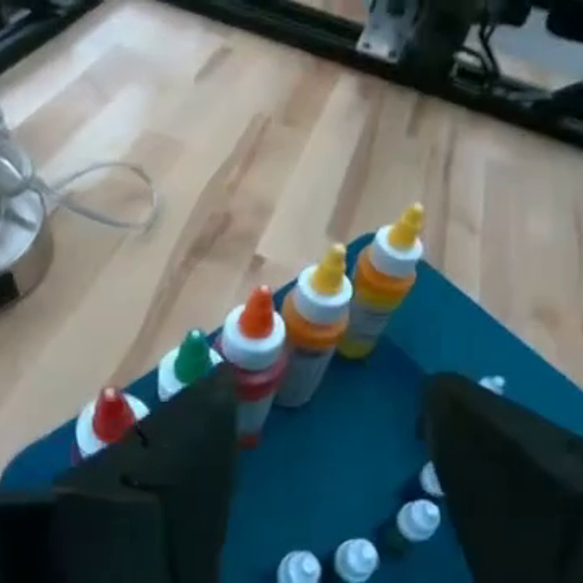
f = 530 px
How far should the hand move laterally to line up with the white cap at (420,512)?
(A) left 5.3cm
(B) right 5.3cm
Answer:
(B)
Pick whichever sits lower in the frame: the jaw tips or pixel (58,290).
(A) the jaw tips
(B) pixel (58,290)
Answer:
(A)
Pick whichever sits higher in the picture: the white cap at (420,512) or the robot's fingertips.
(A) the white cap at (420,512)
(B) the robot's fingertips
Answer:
(B)
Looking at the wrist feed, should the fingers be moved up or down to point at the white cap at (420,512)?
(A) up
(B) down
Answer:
(B)
